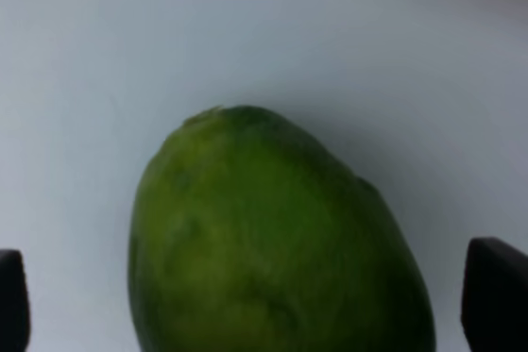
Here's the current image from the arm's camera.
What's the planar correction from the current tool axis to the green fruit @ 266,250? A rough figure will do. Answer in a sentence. Move the gripper 0 cm right and 1 cm up.
